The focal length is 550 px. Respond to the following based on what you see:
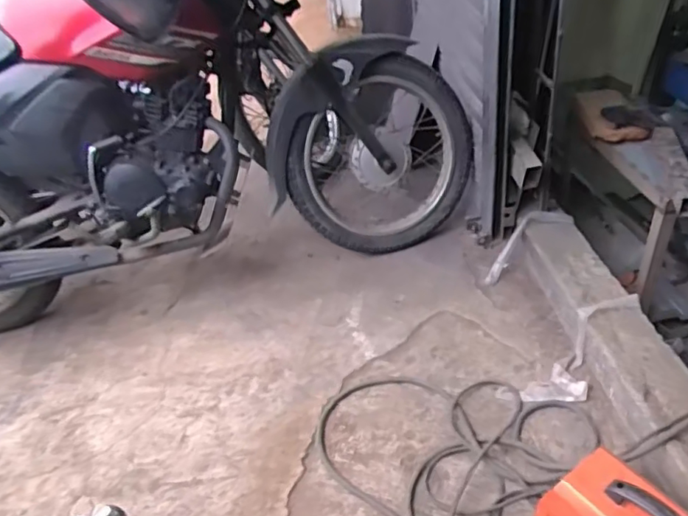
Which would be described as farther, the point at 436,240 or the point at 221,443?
the point at 436,240

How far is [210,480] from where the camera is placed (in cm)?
125.0

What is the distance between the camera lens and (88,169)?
62.24 inches

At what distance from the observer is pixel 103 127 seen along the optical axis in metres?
1.615

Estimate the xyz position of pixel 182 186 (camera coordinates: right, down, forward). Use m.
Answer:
(-0.436, -0.186, 1.672)

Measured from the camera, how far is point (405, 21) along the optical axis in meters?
2.375

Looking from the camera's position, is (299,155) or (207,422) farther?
(299,155)

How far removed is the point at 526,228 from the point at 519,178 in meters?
0.156

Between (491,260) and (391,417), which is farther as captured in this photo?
(491,260)

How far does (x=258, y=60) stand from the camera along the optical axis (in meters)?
2.104

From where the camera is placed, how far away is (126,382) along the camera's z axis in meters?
1.622

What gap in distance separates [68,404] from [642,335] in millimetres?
1508

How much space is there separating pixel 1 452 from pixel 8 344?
0.459m

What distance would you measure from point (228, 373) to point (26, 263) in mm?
661

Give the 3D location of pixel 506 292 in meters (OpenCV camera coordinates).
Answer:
(0.482, 0.103, 1.566)

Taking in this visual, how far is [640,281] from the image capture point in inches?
59.09

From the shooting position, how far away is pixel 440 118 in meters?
1.736

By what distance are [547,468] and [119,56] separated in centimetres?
134.2

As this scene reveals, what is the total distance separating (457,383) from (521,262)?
1.585 ft

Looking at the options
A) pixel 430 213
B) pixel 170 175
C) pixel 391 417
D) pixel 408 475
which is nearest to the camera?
pixel 408 475

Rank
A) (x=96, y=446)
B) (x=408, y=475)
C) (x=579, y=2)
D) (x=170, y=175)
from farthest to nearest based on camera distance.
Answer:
(x=579, y=2) > (x=170, y=175) > (x=96, y=446) > (x=408, y=475)

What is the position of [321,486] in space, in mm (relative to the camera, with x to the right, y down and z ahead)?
(-48, 512, 1191)

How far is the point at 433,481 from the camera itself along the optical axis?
1135mm
